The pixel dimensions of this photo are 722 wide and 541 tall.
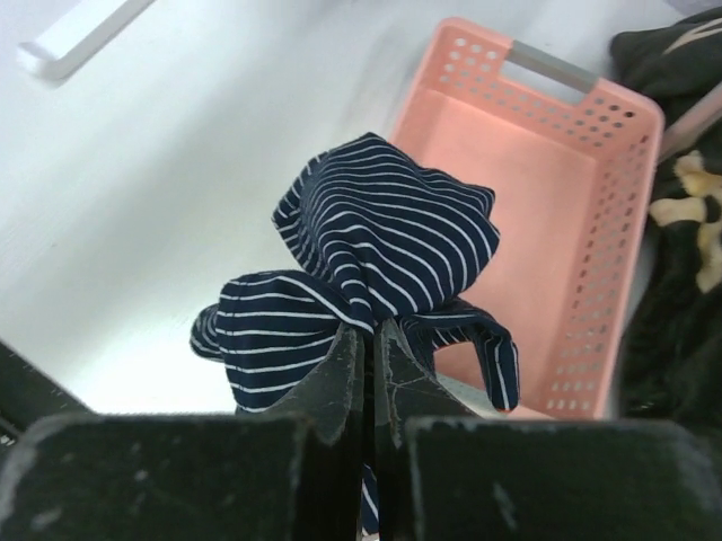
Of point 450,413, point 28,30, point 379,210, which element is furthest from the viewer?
point 28,30

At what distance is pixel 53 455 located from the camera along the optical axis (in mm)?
33

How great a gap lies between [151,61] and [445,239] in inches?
15.74

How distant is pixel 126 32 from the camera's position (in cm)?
45.8

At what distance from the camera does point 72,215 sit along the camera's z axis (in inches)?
16.03

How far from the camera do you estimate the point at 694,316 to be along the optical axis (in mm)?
364

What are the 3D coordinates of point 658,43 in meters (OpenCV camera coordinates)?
(0.272, -0.208, 0.435)

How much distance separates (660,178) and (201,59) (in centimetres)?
43.2

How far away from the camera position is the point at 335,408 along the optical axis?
0.079 metres

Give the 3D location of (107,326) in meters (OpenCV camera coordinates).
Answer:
(-0.199, 0.044, 0.388)

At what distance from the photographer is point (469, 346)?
415 mm

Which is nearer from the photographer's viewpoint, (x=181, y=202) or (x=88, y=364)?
(x=88, y=364)

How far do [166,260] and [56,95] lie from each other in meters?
0.183

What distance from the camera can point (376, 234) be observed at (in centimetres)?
17.1

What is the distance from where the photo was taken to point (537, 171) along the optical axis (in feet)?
1.540

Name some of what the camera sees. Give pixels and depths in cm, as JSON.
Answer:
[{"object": "pink basket", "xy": [531, 192], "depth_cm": 46.3}, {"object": "navy striped underwear", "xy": [385, 248], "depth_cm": 16.8}]

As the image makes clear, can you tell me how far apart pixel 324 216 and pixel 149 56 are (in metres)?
0.376

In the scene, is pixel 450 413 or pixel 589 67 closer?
pixel 450 413
